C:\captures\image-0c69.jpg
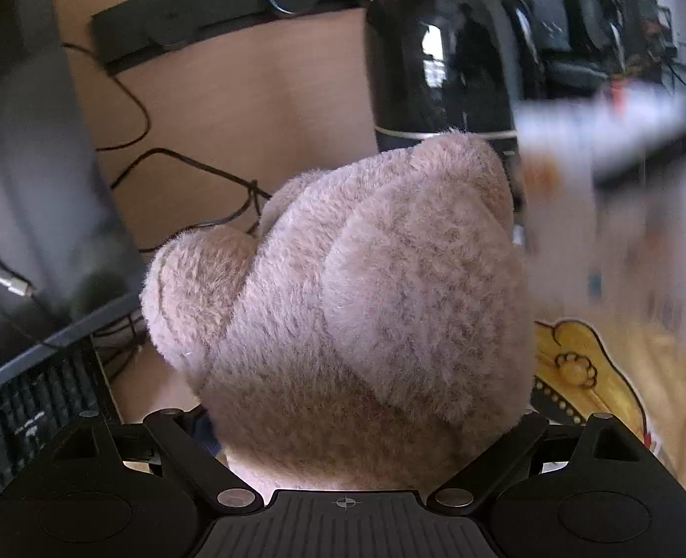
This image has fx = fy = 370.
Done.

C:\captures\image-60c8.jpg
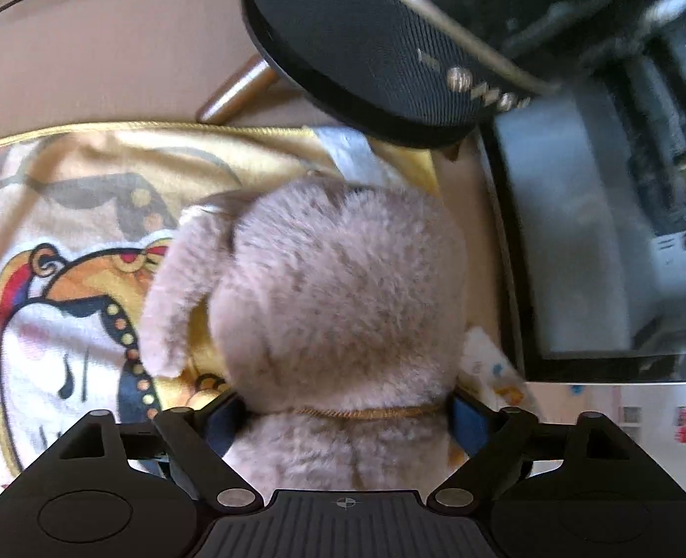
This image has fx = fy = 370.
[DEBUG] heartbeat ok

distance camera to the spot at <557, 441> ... 0.08 m.
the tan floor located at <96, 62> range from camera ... 0.15 m.
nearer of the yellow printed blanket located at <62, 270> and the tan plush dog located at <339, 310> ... The tan plush dog.
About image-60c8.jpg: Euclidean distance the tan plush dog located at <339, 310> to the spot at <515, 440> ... 0.06 m.
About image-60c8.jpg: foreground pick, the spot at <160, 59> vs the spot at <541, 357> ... The spot at <160, 59>.
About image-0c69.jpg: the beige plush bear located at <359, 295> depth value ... 0.09 m.
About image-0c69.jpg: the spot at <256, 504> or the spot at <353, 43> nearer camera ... The spot at <256, 504>.
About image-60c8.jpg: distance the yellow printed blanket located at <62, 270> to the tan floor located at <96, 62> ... 0.13 m.
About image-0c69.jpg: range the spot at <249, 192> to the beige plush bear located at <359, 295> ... 0.42 m.
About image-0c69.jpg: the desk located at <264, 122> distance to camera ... 0.44 m.
